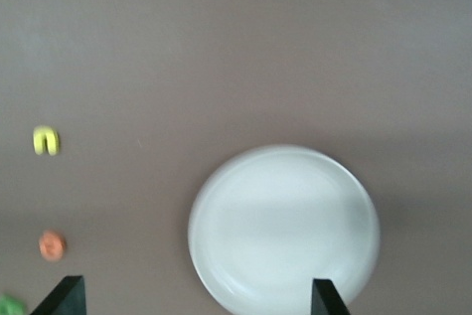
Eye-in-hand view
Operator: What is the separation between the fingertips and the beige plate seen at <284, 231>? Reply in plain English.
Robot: Right now, the beige plate seen at <284, 231> is 27.2 cm from the gripper tips.
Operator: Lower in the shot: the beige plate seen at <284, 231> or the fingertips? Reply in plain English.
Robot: In the shot, the fingertips appear lower than the beige plate seen at <284, 231>.
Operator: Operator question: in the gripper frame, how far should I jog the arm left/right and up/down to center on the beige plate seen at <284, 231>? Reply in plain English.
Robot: To center the beige plate seen at <284, 231> on the tool axis, the gripper moves 7.7 cm to the right and 6.2 cm down.
